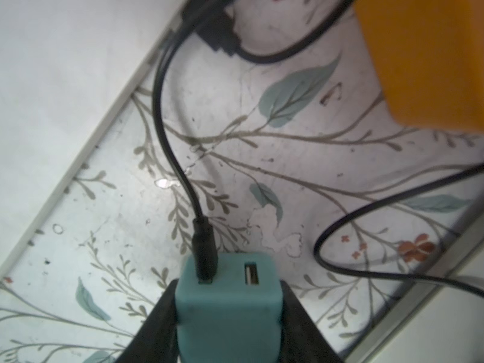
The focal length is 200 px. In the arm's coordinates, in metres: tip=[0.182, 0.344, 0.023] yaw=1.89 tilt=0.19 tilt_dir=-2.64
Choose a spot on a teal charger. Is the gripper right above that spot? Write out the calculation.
Teal charger: at (228, 310)
Going straight down, the gripper lands at: (230, 293)
Error right in the image ≈ 0.001 m
Error up in the image ≈ 0.011 m, ignoring height (the point only appears below the landing spot because of the viewpoint)
Image right, in the arm's axes = (cos(yaw), sin(yaw)) = (cos(1.89), sin(1.89)) = (-0.314, 0.949)
Image up, in the arm's axes = (-sin(yaw), cos(yaw)) = (-0.949, -0.314)
Move = error right · image right + error up · image up = 0.001 · (-0.314, 0.949) + 0.011 · (-0.949, -0.314) = (-0.011, -0.003) m
Target = tip + move = (0.182, 0.344) + (-0.011, -0.003) = (0.171, 0.341) m
Distance to move = √((-0.011)² + (-0.003)²) = 0.011 m
Lined up (within 0.02 m)? 0.011 < 0.02, so yes
